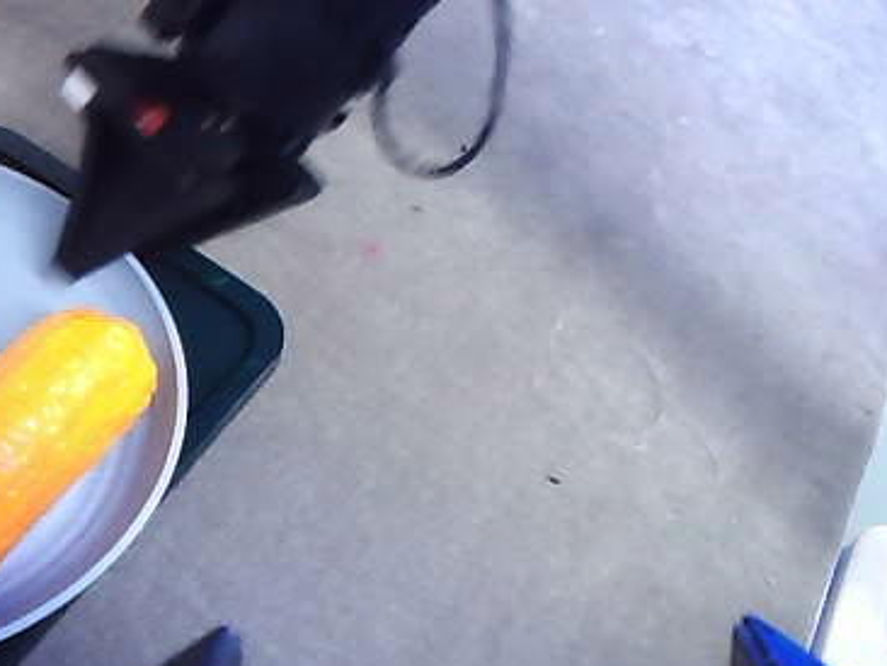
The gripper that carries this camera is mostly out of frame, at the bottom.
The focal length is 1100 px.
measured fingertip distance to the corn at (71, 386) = 29.0 centimeters
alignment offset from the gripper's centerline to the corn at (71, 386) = left 14.3 centimeters and down 5.9 centimeters
